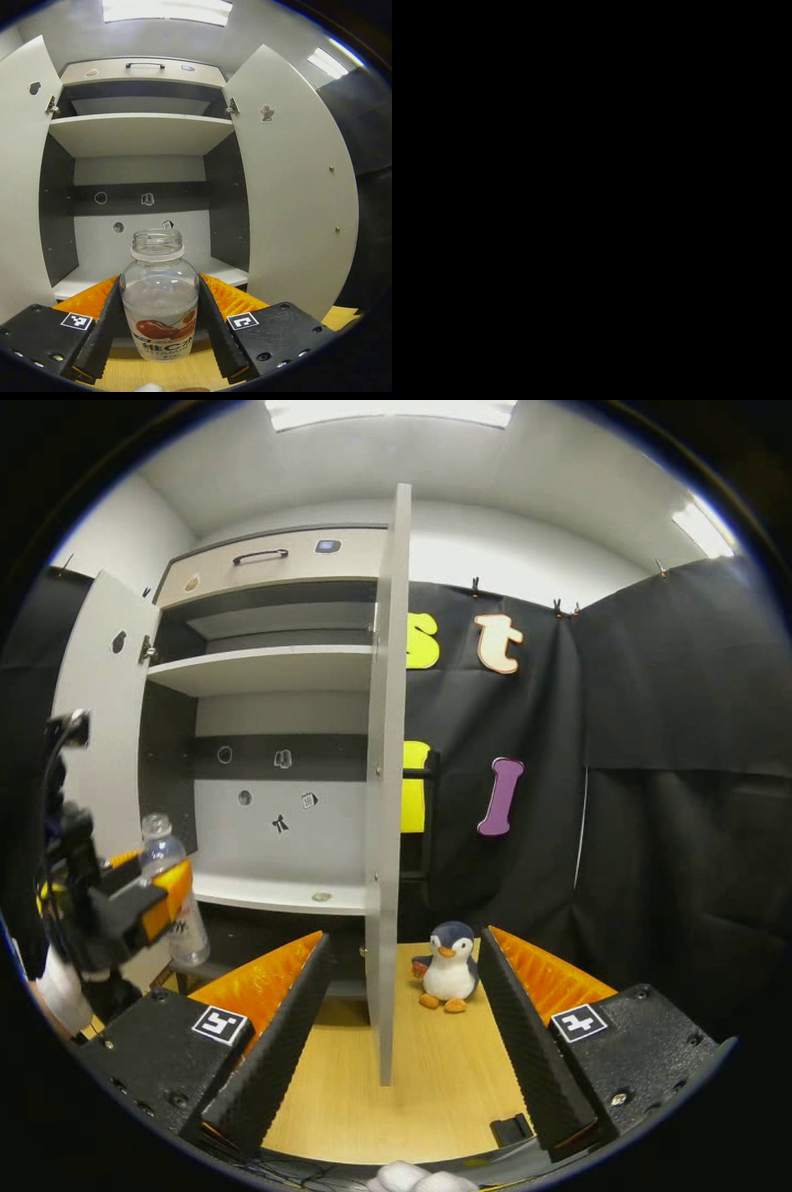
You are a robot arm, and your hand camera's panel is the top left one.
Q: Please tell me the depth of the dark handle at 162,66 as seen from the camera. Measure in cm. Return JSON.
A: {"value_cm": 35.3}
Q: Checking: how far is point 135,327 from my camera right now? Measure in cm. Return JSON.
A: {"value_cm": 9.4}
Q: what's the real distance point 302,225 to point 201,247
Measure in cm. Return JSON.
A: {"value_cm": 41.8}
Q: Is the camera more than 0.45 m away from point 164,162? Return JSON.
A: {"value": true}
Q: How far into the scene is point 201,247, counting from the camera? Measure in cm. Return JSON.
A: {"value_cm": 60.5}
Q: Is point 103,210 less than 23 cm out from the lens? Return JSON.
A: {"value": false}
